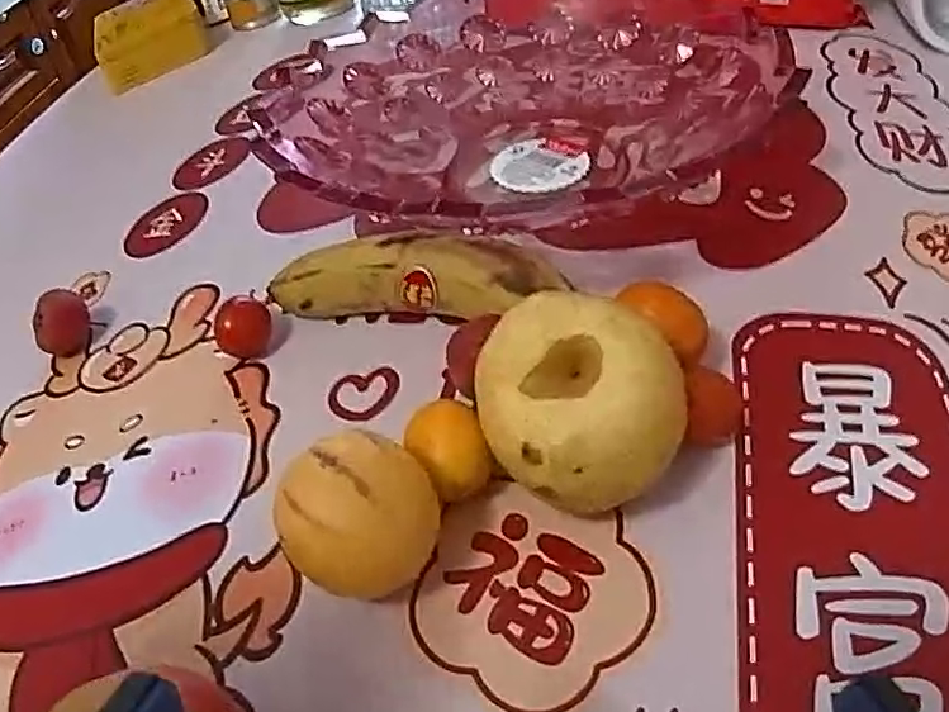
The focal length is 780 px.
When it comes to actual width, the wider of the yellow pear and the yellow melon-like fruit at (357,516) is the yellow pear.
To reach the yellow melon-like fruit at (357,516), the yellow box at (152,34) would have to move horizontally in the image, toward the right.
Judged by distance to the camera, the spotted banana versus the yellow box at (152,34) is closer.
